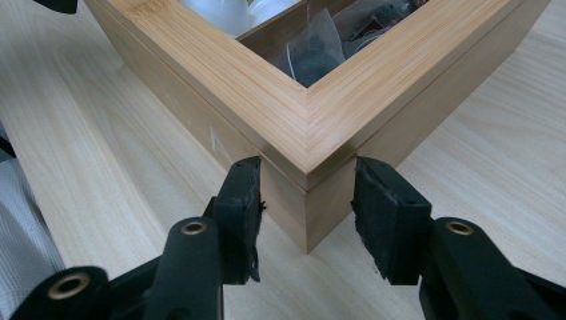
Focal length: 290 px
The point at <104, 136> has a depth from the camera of 0.209m.
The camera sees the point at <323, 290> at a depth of 0.144m.
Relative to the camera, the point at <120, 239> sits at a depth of 0.166m.
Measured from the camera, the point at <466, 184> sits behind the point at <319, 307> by 0.029m.
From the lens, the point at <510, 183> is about 0.166m away.
